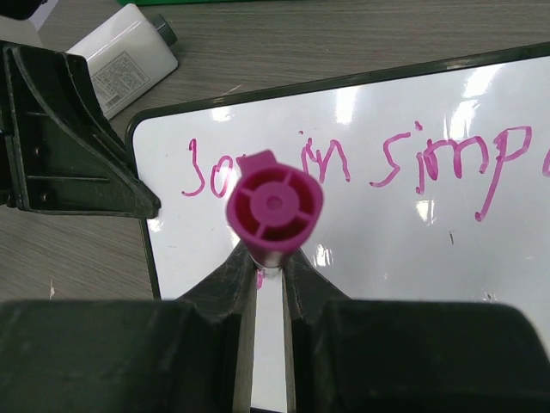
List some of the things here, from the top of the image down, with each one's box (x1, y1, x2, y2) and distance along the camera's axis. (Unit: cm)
1. white plastic bottle: [68, 3, 178, 119], 37.4 cm
2. whiteboard: [130, 44, 550, 411], 16.3 cm

